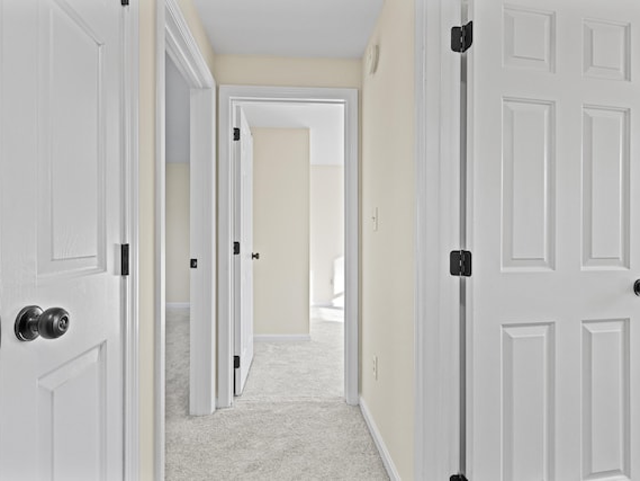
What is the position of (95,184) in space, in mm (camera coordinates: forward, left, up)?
(1129, 601, 150)

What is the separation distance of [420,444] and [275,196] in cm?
336

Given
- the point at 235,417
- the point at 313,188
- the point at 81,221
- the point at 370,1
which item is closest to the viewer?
the point at 81,221

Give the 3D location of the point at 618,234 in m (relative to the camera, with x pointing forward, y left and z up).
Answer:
(1.58, -1.08, 0.02)

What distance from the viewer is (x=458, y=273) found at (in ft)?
4.90

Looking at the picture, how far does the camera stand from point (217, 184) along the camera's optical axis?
2765 mm

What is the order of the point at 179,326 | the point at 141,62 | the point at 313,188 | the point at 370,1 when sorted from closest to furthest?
the point at 141,62 → the point at 370,1 → the point at 179,326 → the point at 313,188

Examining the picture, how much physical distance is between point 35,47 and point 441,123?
47.4 inches

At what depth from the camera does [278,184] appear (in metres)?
4.58

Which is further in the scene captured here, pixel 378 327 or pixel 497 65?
pixel 378 327

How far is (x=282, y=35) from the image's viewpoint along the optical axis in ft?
8.30

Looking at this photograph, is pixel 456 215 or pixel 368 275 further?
pixel 368 275

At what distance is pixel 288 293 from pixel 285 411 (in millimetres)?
1992

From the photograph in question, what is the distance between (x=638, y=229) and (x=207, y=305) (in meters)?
2.17

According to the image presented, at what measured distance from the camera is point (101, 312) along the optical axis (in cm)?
117

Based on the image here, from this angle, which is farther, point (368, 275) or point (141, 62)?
point (368, 275)

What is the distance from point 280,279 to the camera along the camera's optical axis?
4.60 metres

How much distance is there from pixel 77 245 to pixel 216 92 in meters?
1.99

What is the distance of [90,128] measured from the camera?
3.62 ft

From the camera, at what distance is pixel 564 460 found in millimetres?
1528

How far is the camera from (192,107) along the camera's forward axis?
2645mm

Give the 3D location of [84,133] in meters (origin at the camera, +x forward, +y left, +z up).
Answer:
(1.07, 0.60, 0.27)

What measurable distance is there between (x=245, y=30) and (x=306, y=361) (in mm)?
2698
